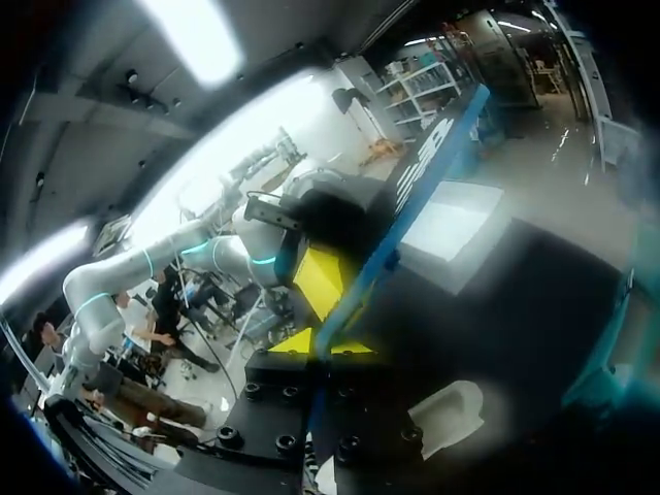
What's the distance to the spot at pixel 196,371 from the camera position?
212 centimetres

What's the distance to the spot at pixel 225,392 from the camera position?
159 centimetres

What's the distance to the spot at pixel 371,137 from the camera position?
439 centimetres

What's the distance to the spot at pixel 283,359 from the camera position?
8 centimetres

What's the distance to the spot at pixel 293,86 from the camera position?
359 centimetres

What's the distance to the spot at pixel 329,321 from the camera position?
9 centimetres

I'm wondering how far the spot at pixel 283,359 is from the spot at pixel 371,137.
515 centimetres

